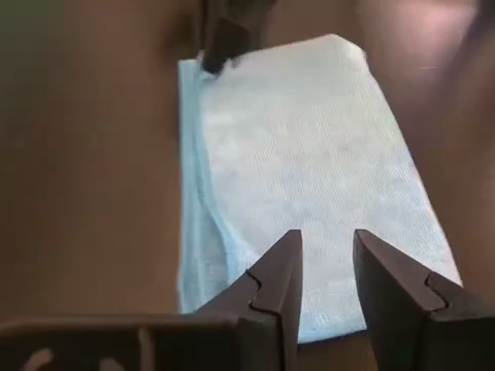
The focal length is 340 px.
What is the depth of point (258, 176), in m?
0.220
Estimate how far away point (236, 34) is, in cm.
22.2
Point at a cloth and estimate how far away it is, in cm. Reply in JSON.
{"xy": [297, 161], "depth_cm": 23.2}
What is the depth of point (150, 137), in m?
0.220
